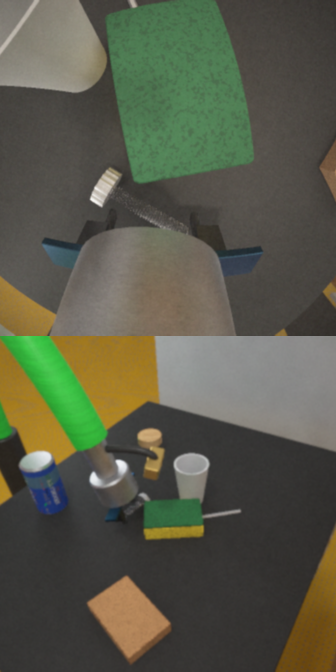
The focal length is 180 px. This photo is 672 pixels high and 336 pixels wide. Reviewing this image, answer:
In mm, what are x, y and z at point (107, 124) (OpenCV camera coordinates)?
(-46, -34, 130)

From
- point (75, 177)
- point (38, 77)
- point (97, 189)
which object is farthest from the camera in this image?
point (75, 177)

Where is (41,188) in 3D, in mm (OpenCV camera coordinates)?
(-121, 20, 142)

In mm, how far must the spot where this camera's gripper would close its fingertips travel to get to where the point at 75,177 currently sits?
73

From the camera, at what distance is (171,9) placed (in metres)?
0.080

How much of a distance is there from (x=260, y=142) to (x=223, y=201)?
0.192 ft

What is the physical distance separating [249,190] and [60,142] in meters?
0.166

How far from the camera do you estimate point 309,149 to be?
5.25 inches

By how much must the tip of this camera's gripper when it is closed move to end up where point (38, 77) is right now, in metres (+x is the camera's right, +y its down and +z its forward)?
(-0.052, -0.081, -0.072)

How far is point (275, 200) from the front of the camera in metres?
0.143

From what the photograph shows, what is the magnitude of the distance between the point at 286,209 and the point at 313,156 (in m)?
0.058

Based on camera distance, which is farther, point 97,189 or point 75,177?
point 75,177

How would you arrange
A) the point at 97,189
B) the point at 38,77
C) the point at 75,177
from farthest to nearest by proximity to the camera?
the point at 75,177 → the point at 97,189 → the point at 38,77

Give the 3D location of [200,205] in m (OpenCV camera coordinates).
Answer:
(0.027, 0.030, 0.143)

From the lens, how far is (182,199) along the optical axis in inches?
5.61

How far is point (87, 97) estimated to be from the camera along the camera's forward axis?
0.126 m

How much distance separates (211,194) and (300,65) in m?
0.151

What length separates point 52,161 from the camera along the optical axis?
136mm

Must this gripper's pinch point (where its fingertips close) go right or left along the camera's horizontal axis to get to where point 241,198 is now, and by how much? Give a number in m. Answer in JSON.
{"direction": "right", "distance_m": 0.074}

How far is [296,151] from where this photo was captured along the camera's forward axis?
0.134m

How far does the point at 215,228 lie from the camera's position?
113 millimetres

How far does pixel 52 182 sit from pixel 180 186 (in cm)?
11.5

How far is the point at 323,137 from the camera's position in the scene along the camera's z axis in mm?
131

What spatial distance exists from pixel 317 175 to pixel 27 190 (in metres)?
0.294
